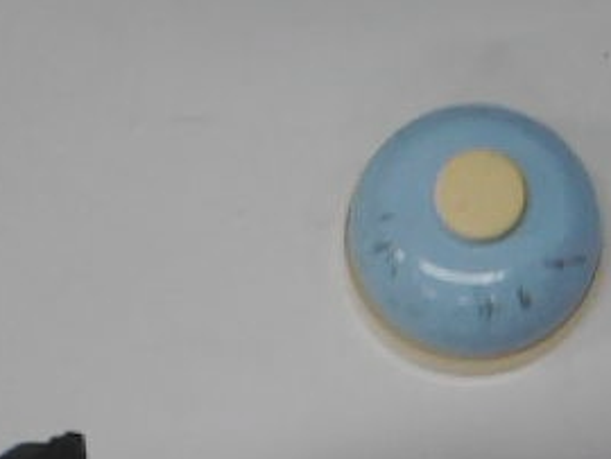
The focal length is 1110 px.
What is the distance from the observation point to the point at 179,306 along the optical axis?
0.282 metres

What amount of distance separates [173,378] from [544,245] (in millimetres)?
98

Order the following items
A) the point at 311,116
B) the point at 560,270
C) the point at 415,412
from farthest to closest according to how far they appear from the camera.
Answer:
the point at 311,116, the point at 415,412, the point at 560,270

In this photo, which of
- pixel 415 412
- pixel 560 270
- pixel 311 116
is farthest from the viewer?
pixel 311 116

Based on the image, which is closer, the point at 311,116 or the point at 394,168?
the point at 394,168

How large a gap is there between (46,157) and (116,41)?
3.6 centimetres

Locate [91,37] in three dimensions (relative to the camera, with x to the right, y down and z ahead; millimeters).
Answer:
(-56, -51, 308)

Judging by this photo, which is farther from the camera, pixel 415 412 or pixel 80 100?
pixel 80 100

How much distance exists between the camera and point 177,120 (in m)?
0.298

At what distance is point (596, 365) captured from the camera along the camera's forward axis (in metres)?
0.265

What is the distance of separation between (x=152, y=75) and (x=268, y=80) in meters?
0.031

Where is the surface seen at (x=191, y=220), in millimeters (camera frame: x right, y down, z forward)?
(-29, -2, 289)

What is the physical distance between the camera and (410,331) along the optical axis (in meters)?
0.252

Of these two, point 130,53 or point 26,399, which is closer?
point 26,399

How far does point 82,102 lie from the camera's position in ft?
0.992

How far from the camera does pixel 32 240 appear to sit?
0.958 ft

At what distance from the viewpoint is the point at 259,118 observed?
0.969ft

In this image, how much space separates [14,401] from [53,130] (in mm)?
71

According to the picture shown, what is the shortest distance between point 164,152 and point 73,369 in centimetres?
6.0

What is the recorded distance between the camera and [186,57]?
303mm

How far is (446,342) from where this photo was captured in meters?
0.250

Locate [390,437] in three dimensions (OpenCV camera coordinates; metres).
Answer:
(0.020, 0.050, 0.266)
